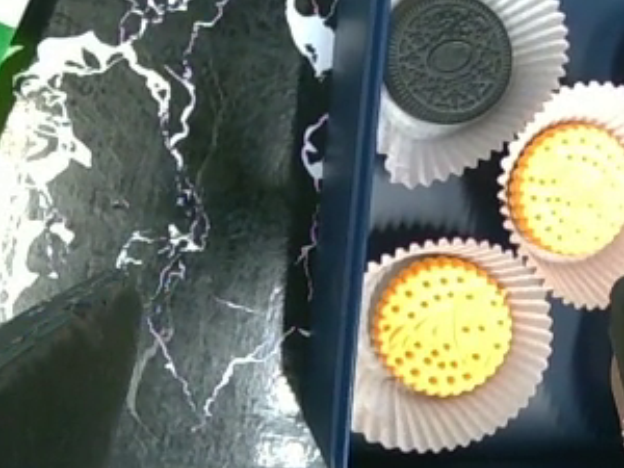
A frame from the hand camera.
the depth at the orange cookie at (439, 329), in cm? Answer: 27.9 cm
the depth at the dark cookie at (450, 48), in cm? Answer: 27.6 cm
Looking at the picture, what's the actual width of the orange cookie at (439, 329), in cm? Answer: 4.7 cm
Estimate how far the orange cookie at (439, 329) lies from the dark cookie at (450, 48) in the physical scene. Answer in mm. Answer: 96 mm
